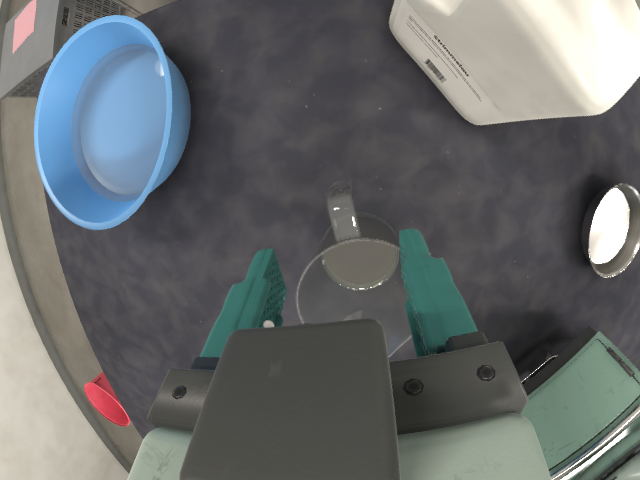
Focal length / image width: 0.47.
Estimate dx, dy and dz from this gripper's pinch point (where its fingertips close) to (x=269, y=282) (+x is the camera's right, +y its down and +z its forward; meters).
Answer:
(-0.033, 0.007, -0.026)

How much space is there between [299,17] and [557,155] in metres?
0.397

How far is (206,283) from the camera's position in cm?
43.9

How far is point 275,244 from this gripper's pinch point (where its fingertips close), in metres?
0.259

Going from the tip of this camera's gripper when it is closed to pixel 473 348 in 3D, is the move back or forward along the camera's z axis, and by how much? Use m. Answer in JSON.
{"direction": "back", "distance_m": 0.092}

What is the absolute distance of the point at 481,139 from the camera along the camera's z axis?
1.097 ft

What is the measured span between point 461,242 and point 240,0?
0.448 m

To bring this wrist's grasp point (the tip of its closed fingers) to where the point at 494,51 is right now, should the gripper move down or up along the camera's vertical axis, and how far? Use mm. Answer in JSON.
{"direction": "up", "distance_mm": 148}

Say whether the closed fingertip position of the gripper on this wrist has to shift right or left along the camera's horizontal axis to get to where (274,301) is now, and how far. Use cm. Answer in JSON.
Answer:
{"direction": "left", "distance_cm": 3.2}

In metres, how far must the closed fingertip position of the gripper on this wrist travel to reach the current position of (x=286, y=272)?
0.269

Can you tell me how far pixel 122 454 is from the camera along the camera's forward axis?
7.067 ft

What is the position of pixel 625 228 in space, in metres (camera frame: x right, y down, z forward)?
(0.515, -0.019, 0.322)

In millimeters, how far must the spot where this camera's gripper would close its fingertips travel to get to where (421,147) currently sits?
256

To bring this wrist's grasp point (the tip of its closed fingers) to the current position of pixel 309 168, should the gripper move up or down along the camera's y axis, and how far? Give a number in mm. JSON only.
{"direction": "up", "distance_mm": 101}

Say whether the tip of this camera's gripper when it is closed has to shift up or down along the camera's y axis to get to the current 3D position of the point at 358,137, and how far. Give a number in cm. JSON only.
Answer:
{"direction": "up", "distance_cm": 13.7}

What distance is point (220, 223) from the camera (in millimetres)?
407

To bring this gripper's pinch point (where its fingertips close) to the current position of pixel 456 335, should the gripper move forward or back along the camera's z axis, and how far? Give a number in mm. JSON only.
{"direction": "back", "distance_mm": 76}

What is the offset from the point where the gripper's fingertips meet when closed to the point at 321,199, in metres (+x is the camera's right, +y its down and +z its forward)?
(-0.008, -0.063, 0.224)

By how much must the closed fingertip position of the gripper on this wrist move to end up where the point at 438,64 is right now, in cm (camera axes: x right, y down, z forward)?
(11.4, -19.5, 10.4)

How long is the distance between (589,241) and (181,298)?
666 mm
